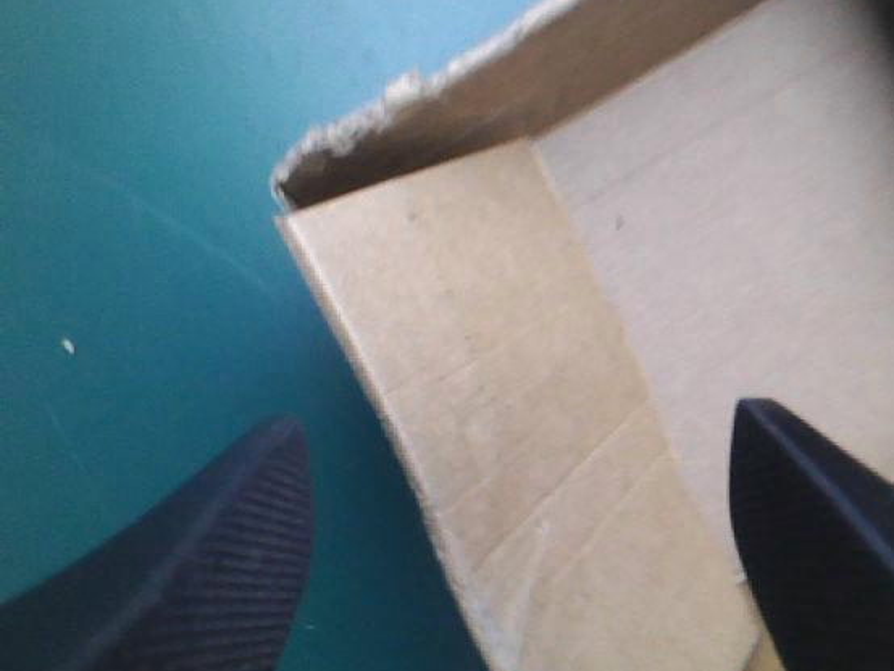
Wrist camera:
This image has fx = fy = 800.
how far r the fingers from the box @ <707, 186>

19.3 cm

